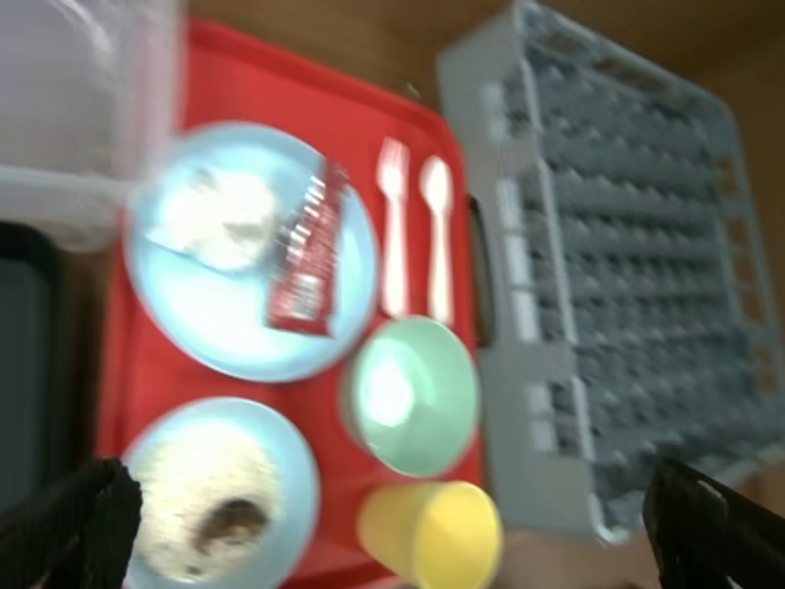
Prompt: Estimate the distance between the fingertips and the plate at pixel <203, 303>. (in cm) Format: JSON
Response: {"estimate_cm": 29.1}

